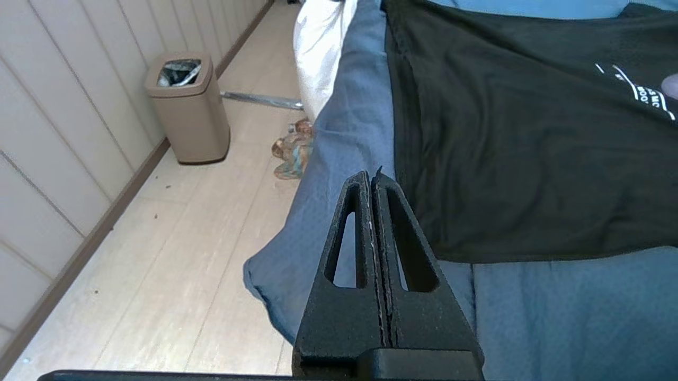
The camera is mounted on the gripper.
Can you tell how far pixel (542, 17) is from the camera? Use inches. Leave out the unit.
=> 24
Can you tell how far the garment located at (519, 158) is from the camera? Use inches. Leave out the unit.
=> 15
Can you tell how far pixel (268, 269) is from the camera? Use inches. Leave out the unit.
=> 15
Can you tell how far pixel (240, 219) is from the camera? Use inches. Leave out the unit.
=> 43
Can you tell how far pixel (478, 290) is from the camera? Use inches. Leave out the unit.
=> 12
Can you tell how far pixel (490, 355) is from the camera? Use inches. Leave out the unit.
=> 11
